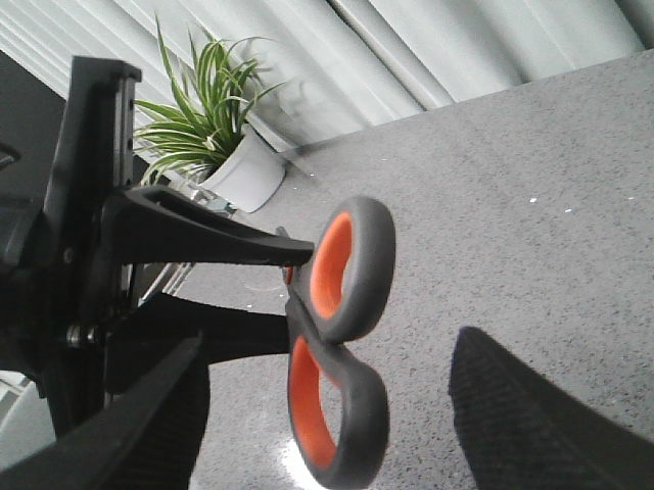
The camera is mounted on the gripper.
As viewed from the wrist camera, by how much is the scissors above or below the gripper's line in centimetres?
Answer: Up 0.9 centimeters
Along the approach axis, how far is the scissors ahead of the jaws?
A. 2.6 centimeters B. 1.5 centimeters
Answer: B
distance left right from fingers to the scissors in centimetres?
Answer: Right 0.2 centimeters
